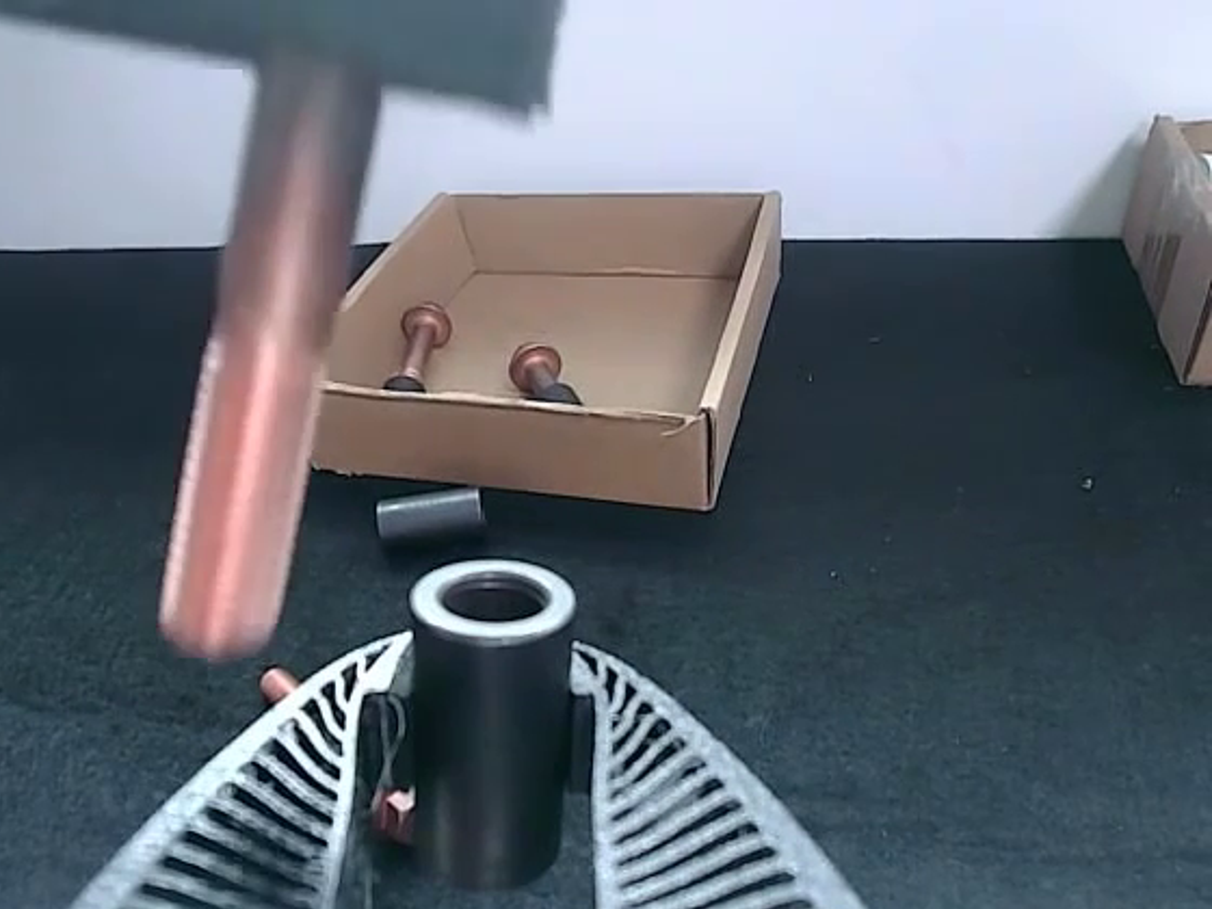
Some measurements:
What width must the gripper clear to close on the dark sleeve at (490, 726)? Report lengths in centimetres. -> roughly 2.0 centimetres
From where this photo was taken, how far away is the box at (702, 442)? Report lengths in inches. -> Roughly 11.9 inches from the viewpoint.
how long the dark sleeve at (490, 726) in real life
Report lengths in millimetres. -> I'd put the dark sleeve at (490, 726) at 41 millimetres.
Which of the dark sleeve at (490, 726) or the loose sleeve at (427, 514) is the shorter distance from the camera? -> The dark sleeve, I think.
